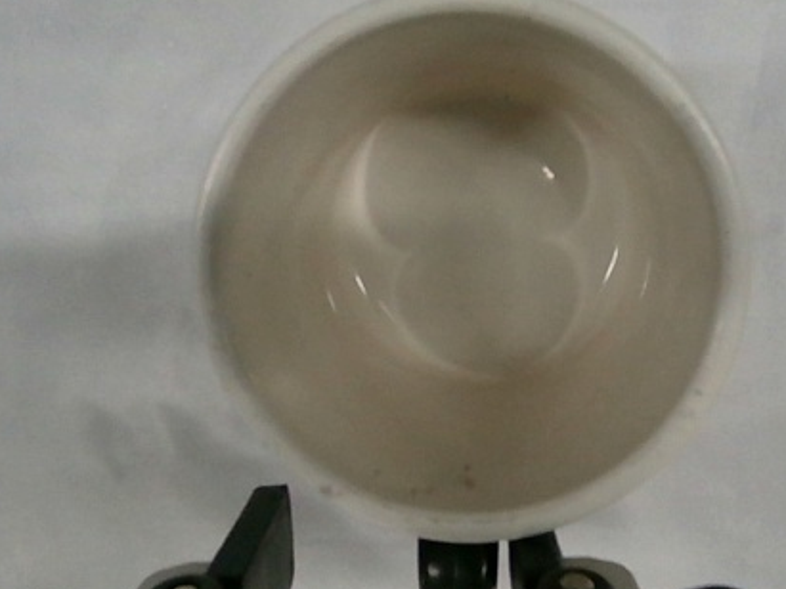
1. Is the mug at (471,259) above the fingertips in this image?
yes
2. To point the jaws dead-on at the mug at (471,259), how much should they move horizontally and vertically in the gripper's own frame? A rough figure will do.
right 2 centimetres, up 5 centimetres
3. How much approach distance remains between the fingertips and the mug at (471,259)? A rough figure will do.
around 4 centimetres
